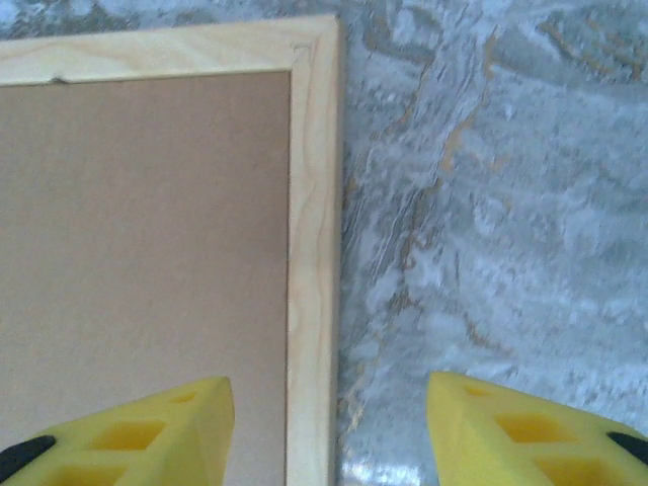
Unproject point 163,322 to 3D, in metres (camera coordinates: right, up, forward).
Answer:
(-0.064, -0.031, 0.156)

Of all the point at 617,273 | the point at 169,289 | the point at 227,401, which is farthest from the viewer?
the point at 169,289

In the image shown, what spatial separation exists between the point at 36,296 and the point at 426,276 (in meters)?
0.16

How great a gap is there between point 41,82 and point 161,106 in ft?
0.19

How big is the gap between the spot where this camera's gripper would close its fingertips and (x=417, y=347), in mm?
56

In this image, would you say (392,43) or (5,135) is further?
(5,135)

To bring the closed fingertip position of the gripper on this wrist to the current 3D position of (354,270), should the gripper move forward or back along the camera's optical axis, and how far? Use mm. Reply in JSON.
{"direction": "forward", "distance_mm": 48}

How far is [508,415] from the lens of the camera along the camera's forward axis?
0.231ft

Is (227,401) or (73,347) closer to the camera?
(227,401)

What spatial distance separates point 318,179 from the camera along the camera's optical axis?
13.3 centimetres

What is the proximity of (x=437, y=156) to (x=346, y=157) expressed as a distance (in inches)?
1.21

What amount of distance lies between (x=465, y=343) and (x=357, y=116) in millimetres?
86

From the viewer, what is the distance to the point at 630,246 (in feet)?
0.40

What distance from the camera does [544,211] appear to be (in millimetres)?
127

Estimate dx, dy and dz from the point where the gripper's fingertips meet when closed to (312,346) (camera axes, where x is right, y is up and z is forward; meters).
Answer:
(-0.006, -0.002, 0.048)

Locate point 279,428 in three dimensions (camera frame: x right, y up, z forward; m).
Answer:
(-0.017, -0.070, 0.149)

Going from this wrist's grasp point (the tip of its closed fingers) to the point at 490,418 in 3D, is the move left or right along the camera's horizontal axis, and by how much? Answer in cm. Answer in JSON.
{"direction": "right", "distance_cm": 2.8}

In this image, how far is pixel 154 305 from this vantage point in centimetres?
15.6

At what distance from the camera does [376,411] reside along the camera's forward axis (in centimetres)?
14.4

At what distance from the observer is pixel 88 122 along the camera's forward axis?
15.6cm

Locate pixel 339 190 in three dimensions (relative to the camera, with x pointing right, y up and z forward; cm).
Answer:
(0.5, 1.8, 13.7)

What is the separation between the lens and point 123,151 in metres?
0.15

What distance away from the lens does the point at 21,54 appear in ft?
0.51

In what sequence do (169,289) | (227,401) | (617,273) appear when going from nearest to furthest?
(227,401) < (617,273) < (169,289)

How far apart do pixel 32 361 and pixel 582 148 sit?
9.08 inches

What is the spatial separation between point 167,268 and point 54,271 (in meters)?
0.06
